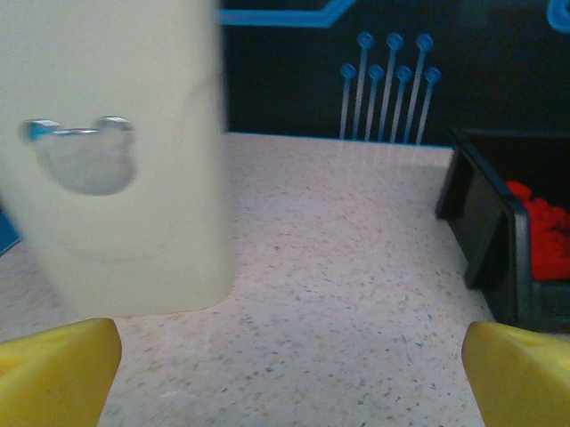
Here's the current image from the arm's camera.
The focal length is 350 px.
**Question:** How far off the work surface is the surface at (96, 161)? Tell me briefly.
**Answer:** It's 0.116m up.

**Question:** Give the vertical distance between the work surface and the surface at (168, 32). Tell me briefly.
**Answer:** Its height is 0.171m.

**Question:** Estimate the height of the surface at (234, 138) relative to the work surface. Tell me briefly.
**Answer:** It's 0.000m up.

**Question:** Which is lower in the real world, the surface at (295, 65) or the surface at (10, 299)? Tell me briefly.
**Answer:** It's the surface at (10, 299).

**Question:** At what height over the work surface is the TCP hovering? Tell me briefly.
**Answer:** The tips are 0.108m up.

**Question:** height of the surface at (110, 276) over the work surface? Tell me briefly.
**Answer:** Its height is 0.039m.

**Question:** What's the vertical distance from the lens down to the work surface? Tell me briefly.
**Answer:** The camera is at 0.188m.

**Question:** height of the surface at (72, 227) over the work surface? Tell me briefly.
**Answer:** Its height is 0.077m.

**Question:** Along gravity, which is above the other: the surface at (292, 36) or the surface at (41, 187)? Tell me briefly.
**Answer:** It's the surface at (292, 36).

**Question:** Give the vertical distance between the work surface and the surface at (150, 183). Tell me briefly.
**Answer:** It's 0.102m up.

